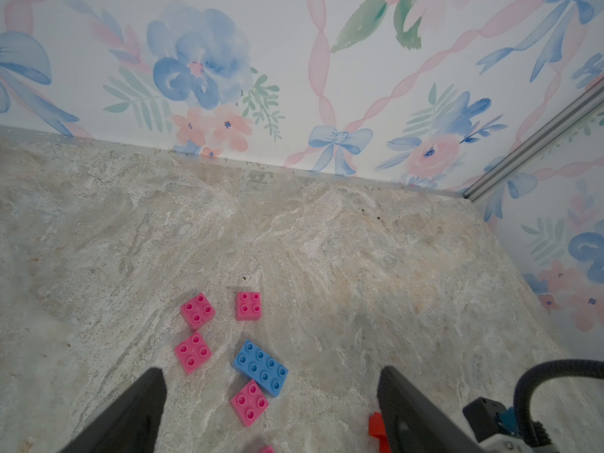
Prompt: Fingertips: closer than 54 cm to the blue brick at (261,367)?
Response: yes

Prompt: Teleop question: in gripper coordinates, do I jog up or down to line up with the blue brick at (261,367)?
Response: down

